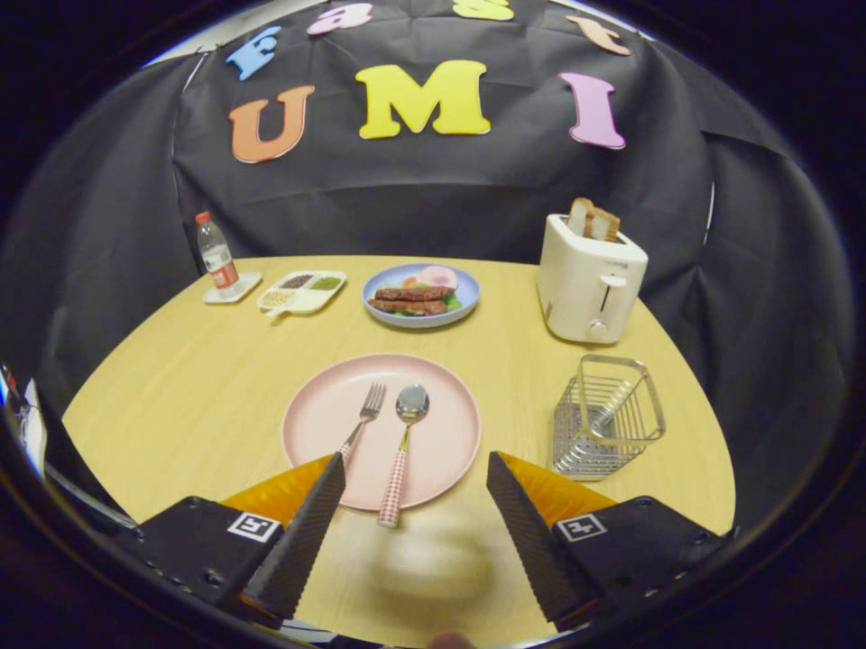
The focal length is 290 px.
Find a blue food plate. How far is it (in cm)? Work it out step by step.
Location: (396, 273)
Opposite edges: (363, 299), (480, 291)
Size in pixels = sqrt((480 - 363)^2 + (299 - 291)^2) = 117 px
Physical size: about 20.1 cm
Distance from the camera = focal length * physical size / size in pixels = 290 * 20.1 / 117 = 49.8 cm
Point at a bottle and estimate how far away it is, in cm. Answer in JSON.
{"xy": [212, 242], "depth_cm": 44.6}
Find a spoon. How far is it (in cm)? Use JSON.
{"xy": [412, 404], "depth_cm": 29.7}
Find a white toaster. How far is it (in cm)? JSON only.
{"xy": [593, 269], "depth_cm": 31.4}
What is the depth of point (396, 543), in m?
0.164
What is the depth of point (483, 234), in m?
0.724
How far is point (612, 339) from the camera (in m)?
0.374
